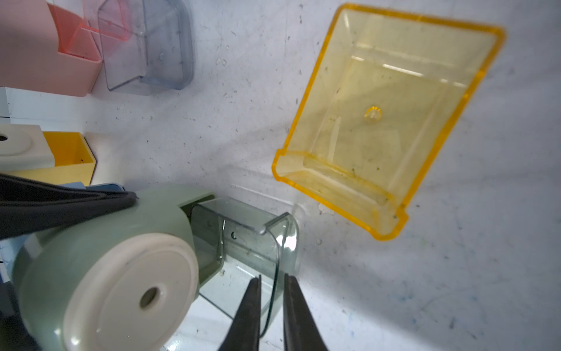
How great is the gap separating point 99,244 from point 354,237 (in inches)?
4.43

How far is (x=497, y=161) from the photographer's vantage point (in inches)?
2.80

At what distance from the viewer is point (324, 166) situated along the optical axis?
0.334ft

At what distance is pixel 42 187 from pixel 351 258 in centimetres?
16.4

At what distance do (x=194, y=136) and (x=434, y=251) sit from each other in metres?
0.151

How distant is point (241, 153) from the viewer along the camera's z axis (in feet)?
0.413

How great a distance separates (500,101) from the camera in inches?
2.70

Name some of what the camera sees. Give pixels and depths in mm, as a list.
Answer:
- yellow tray (379, 121): 87 mm

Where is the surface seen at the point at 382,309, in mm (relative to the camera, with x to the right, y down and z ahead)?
(55, 62, 98)

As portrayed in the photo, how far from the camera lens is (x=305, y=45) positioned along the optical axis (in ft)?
0.320

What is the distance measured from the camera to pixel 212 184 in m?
0.142

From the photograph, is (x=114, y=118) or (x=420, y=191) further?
(x=114, y=118)

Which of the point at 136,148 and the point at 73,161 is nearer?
the point at 136,148

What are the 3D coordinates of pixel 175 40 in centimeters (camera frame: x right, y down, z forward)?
(-6.8, -8.9, 13.9)

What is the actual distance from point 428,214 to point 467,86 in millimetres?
48

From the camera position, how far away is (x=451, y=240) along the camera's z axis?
3.18 inches

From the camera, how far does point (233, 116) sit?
125mm

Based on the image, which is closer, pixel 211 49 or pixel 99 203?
pixel 99 203
